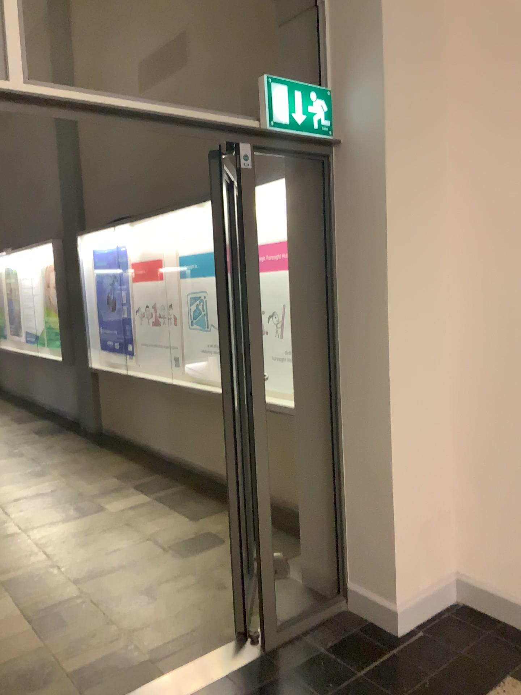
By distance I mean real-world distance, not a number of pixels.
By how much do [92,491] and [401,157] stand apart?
344 centimetres

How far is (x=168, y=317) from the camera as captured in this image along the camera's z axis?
488 cm

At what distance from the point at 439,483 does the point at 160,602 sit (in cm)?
149

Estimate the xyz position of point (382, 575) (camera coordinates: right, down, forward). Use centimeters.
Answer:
(55, 105, 259)

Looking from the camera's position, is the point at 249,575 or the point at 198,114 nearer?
the point at 198,114

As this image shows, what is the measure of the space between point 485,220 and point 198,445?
315 centimetres

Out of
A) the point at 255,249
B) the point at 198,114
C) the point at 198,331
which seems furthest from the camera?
the point at 198,331

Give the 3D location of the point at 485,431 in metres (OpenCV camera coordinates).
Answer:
(1.02, 0.41, 2.61)

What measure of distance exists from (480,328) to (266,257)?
1639mm

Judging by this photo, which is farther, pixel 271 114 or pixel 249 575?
pixel 249 575

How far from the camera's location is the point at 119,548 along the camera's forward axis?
3520mm

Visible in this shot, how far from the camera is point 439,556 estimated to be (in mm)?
2736

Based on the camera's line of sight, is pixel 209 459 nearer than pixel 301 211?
No

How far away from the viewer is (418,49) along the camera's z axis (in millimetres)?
2469

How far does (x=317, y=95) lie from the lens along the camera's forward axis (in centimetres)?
245

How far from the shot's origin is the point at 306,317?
9.29ft

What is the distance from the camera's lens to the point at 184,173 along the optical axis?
15.0 ft

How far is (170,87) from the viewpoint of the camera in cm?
461

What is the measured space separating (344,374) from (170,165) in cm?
288

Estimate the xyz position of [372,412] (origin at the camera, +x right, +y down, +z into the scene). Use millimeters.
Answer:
(491, 318, 2531)

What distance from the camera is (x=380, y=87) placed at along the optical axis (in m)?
2.36

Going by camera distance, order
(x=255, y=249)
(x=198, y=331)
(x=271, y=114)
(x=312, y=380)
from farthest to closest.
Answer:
1. (x=198, y=331)
2. (x=312, y=380)
3. (x=255, y=249)
4. (x=271, y=114)

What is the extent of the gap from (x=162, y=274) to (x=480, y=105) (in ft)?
9.86
